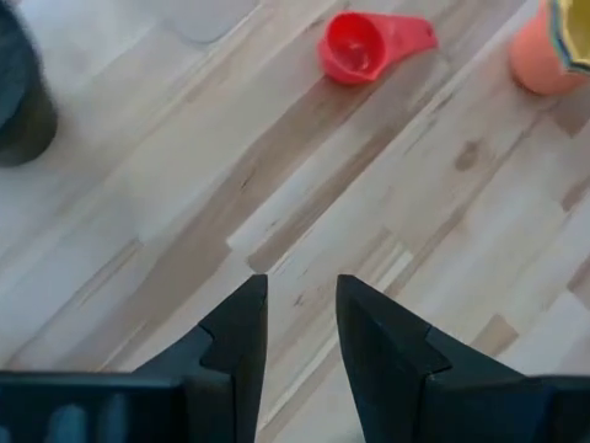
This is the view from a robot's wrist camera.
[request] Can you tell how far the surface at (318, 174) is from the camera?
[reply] 36.4 centimeters
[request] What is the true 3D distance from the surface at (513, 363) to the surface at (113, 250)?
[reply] 37.7 centimeters
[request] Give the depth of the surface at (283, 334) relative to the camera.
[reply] 34.1 centimeters
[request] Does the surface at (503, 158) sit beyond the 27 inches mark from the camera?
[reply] Nope
